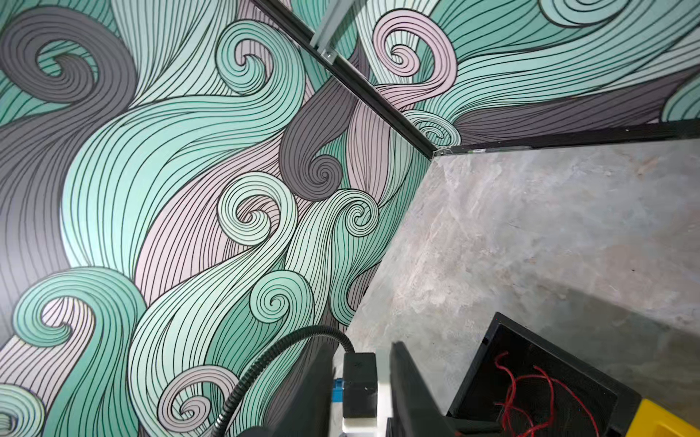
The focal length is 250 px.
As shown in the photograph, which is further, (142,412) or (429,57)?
(142,412)

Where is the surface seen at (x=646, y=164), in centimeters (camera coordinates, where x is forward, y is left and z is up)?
(30.3, -35.3, 5.9)

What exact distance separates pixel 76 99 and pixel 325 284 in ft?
1.949

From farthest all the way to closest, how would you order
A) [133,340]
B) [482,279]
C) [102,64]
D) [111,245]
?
[133,340], [111,245], [102,64], [482,279]

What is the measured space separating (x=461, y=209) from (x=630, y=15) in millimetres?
325

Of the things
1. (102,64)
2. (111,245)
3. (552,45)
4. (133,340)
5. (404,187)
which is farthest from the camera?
(404,187)

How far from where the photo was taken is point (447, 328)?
1.377ft

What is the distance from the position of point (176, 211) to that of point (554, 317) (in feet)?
2.205

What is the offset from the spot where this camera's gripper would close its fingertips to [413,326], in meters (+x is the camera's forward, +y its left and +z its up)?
(0.384, -0.104, -0.151)

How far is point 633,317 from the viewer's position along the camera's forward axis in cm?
25.5

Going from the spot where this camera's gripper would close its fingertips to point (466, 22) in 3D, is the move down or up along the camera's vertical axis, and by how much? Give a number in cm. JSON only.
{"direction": "up", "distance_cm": 31.3}

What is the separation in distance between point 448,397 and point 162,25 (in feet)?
2.552

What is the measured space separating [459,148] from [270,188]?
479mm

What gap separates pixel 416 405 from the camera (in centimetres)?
6.4

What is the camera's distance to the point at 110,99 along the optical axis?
0.446 meters

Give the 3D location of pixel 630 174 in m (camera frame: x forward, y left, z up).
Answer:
(0.310, -0.342, 0.049)

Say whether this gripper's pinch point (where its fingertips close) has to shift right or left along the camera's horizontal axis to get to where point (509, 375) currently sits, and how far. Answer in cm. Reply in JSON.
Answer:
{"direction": "right", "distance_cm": 18.3}

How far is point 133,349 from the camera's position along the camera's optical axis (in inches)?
20.37

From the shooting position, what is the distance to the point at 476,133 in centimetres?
56.0

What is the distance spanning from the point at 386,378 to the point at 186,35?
2.415 ft

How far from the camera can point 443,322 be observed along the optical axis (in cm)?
43.0

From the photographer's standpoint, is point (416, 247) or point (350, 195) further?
point (350, 195)

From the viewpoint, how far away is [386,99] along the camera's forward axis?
636 mm

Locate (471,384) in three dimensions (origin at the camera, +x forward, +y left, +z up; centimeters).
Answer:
(27.7, -12.5, -17.9)

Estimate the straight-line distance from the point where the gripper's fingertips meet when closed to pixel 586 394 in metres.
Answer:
0.311

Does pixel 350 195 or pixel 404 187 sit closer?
pixel 350 195

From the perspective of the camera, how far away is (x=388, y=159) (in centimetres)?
69.5
